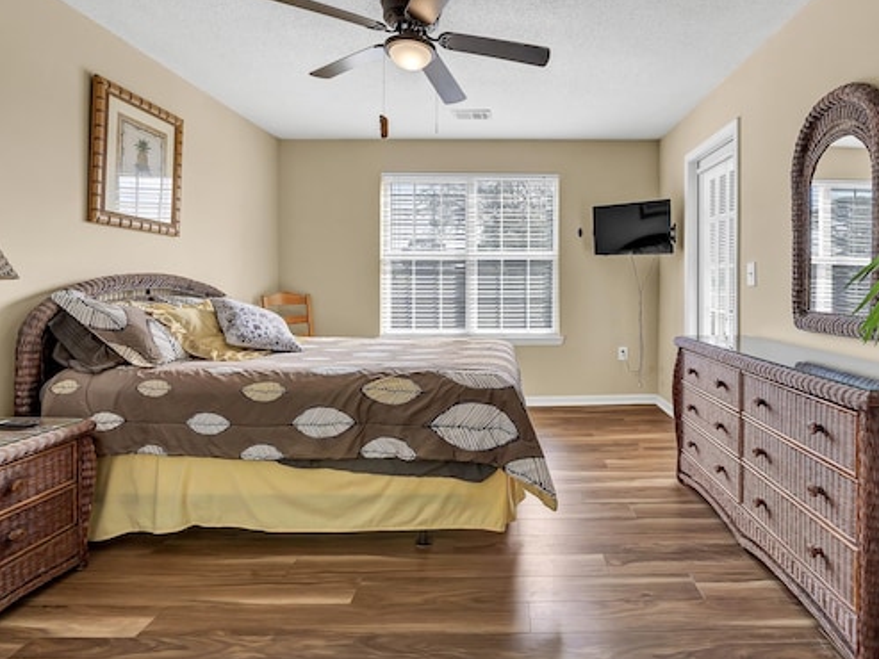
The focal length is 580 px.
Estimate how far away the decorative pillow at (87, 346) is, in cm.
254.9
